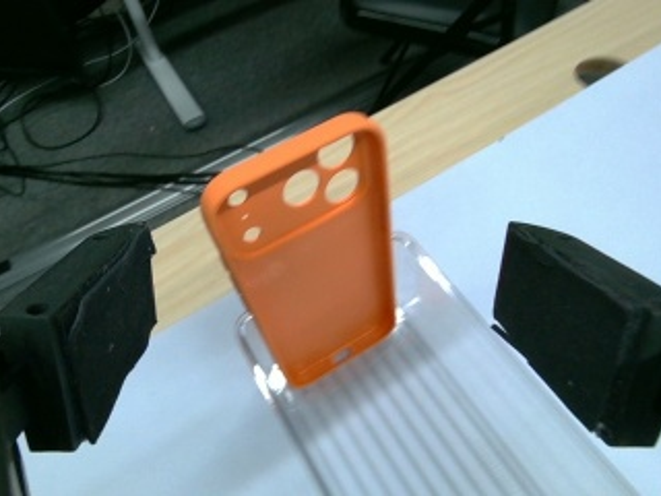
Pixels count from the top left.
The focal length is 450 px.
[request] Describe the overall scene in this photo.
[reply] An orange phone case stands upright at the end of a clear, ridged plastic tray on a white surface, with black gripper jaws on either side of the view. A light wood strip runs along the edge of the table. Beyond it, a dark floor with cables and a metal leg is visible.
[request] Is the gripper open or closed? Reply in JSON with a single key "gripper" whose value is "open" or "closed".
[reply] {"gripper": "open"}
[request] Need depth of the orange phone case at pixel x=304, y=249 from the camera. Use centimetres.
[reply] 19.8 cm
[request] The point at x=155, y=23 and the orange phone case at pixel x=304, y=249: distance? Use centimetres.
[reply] 174.0 cm
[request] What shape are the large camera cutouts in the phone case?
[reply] Round
